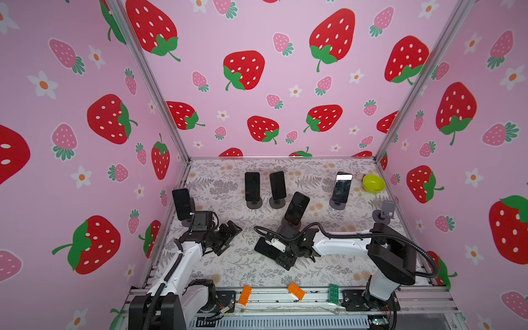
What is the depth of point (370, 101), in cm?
99.7
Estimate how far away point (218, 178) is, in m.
1.141
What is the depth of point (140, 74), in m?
0.844
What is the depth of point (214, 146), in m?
1.200
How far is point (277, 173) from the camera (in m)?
0.924
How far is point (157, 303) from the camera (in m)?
0.400
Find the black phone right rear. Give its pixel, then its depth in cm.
(343, 182), 95.8 cm
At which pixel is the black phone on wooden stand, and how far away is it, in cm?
(294, 211), 102.2 cm
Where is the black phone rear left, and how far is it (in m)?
(252, 182), 0.955 m
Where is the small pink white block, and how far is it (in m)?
(359, 176), 1.120 m
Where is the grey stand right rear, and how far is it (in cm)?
(338, 206), 102.2 cm
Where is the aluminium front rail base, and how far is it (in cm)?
(234, 307), 73.5 cm
